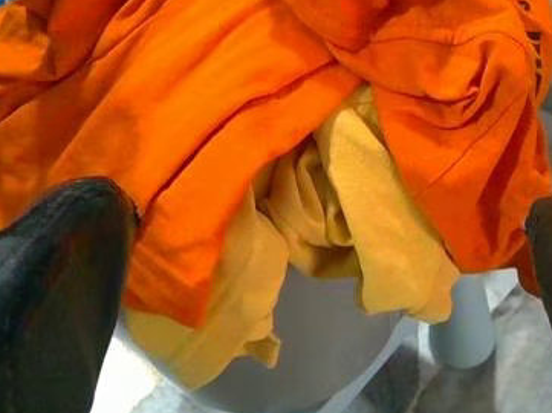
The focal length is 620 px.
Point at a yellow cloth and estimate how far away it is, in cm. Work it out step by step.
Position in the image: (335, 214)
Edges: (131, 334), (409, 200)
Size in the image = √((409 - 131)² + (334 - 200)²) = 309 px
True size ≈ 12.4 cm
Distance = focal length × true size / size in the image = 620 × 12.4 / 309 = 24.9 cm
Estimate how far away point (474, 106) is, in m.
0.237
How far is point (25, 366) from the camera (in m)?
0.063
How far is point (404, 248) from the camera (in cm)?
26.3
